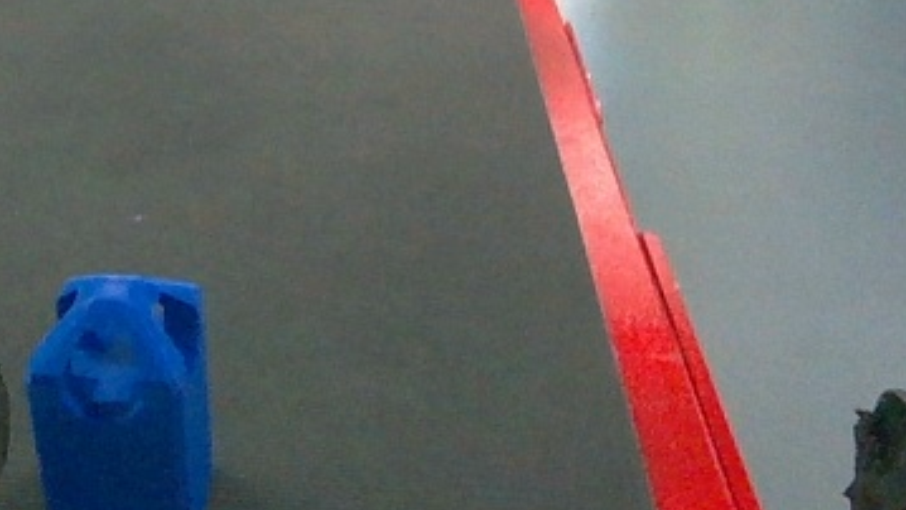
<question>Is the small blue plastic block at (117, 382) at a distance of less than 40 cm from the tips of the gripper fingers? Reply YES or NO.</question>
<answer>YES</answer>
